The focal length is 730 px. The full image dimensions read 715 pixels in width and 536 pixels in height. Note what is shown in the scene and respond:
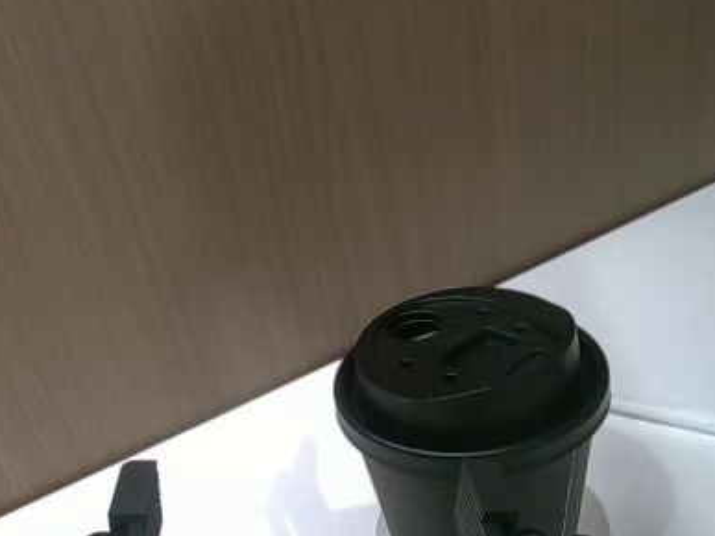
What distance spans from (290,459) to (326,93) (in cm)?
18.9

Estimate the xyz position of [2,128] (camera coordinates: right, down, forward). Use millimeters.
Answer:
(-153, -60, 305)

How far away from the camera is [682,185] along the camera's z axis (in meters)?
0.569

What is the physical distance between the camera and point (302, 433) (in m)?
0.378

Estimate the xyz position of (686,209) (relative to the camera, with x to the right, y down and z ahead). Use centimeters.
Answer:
(22.9, -3.9, 53.9)

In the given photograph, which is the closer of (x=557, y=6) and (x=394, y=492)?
(x=394, y=492)

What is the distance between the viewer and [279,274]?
403mm

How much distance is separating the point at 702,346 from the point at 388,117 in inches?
7.96

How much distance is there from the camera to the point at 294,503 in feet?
1.089

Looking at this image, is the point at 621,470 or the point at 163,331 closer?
the point at 621,470

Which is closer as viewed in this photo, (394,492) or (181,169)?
(394,492)

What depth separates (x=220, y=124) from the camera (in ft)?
1.178

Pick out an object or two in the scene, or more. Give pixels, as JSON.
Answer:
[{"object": "domed black lid", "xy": [451, 462]}]

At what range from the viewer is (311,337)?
1.404ft

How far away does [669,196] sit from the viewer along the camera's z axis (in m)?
0.565

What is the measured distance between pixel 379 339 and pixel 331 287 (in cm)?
19.9

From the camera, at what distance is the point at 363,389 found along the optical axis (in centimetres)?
21.6
